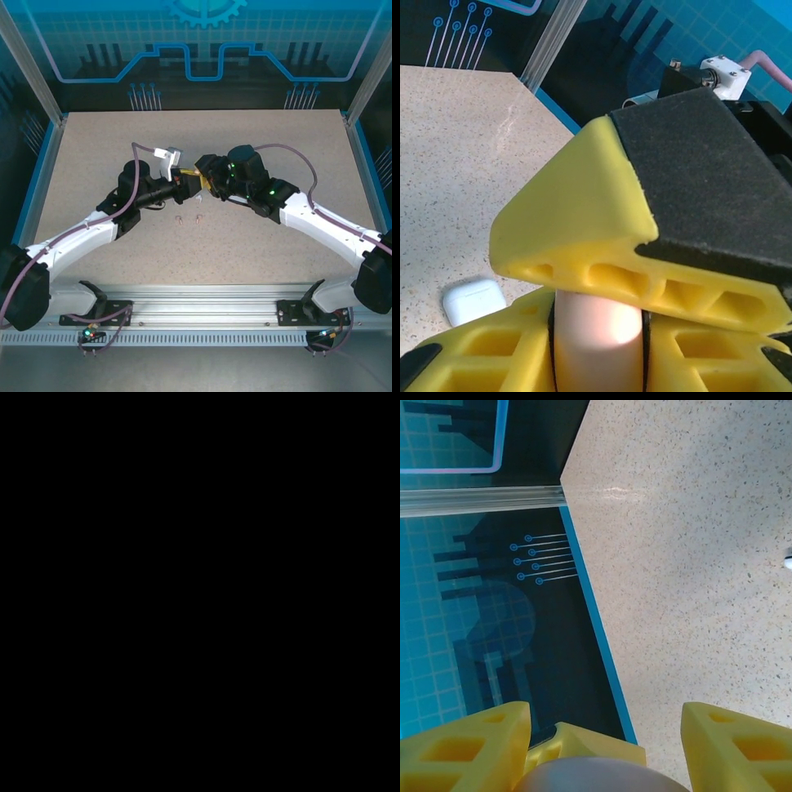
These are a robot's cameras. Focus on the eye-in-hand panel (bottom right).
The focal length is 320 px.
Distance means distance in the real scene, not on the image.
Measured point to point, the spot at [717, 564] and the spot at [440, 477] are 59.0 cm apart.
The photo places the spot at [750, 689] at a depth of 34.8 cm.
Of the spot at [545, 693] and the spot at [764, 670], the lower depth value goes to the spot at [764, 670].
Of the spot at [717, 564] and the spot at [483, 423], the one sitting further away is the spot at [483, 423].
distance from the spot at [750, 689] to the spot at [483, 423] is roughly 59.4 cm
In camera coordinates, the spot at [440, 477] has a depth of 66.6 cm.
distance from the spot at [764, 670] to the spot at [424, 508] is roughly 71.0 cm
